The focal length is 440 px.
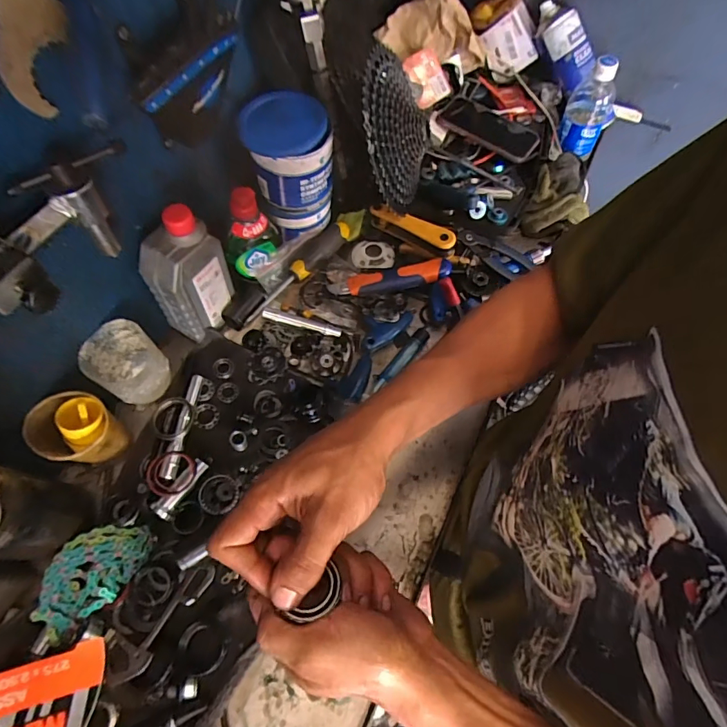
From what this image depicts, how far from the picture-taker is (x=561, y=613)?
28.9 centimetres

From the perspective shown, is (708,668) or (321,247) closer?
(708,668)

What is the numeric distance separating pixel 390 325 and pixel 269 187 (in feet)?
0.760

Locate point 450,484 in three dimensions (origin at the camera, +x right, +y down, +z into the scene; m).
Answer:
(0.103, 0.143, 0.520)

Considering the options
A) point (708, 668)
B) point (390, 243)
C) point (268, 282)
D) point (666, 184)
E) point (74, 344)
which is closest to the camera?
point (708, 668)

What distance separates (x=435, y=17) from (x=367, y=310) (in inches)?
19.05

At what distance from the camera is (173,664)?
0.420 m

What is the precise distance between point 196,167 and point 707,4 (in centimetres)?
78.6

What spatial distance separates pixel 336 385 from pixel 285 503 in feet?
0.956

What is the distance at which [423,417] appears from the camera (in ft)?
1.054

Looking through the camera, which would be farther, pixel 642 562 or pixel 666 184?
pixel 666 184

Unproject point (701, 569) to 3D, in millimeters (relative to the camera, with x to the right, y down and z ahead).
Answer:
(150, 91, 196)

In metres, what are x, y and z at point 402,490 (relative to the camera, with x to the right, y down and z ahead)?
(0.045, 0.148, 0.515)

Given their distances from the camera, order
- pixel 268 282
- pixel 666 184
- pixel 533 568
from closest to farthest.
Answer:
pixel 666 184 → pixel 533 568 → pixel 268 282

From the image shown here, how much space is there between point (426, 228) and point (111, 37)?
1.264 feet

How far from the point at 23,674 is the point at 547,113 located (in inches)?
38.61

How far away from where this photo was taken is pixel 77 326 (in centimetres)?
45.9

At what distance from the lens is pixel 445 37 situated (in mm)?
696

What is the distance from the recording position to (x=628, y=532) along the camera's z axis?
23.2 cm

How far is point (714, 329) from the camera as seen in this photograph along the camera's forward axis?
19.4 cm

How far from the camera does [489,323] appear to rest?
0.359m

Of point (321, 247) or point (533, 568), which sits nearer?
point (533, 568)

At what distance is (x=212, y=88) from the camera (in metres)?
0.429
